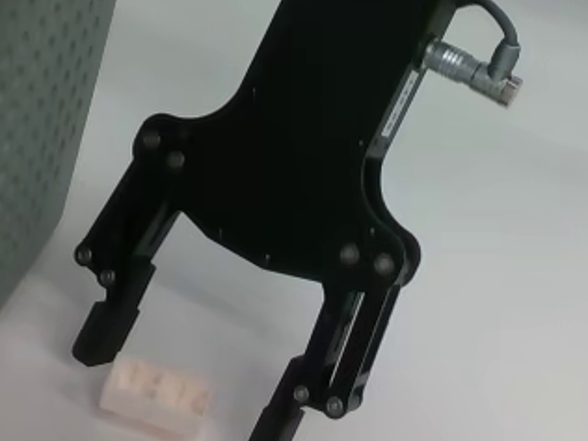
Actual length of the white block at <151, 397>, please.
0.03 m
Tell me the distance between the camera and the white block at <151, 397>.
0.35 m
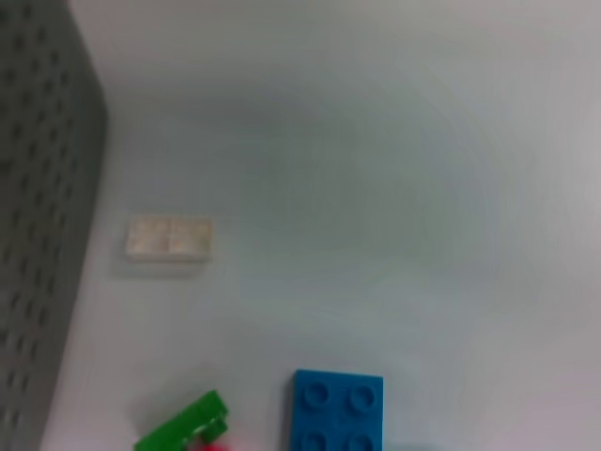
Actual length of the cream block at <170, 239>, please.
0.03 m
Tell me the distance between the camera and the green block at <182, 431>.
0.19 m
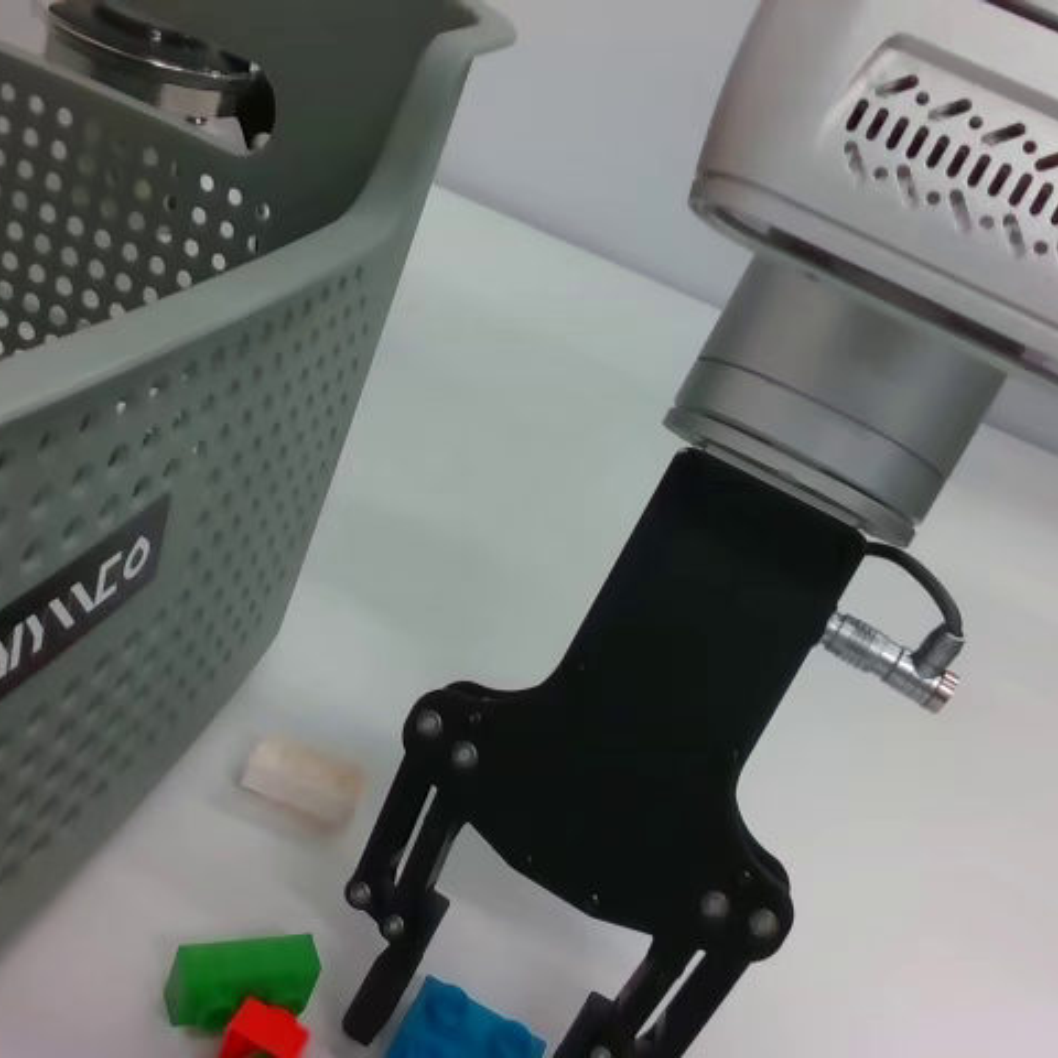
Actual length of the pale cream block at <298, 779>, please.
0.03 m
Tell me the distance between the camera and the pale cream block at <298, 779>.
0.35 m
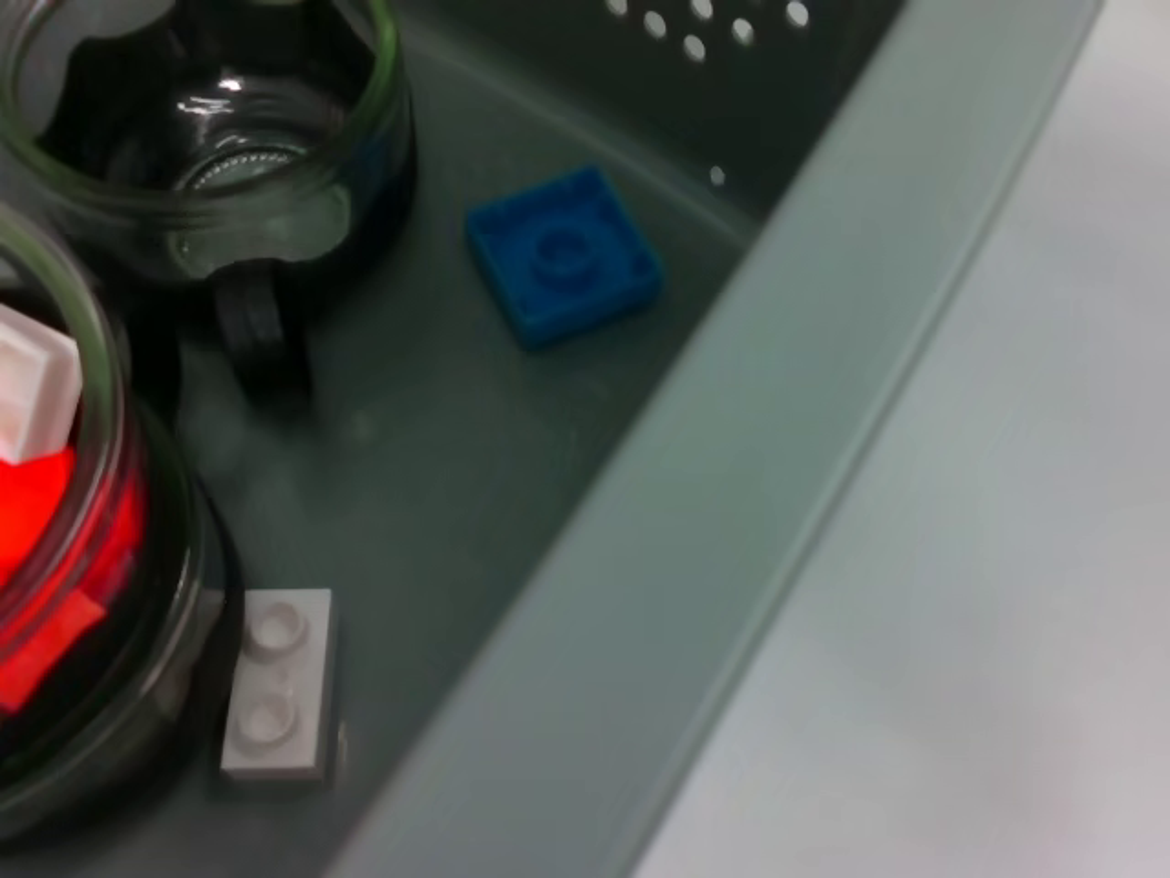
Actual length of the small white two-stud brick at <280, 683>, please.
0.03 m
Tell me the distance between the camera and the flat blue square block at <562, 253>.
0.24 m
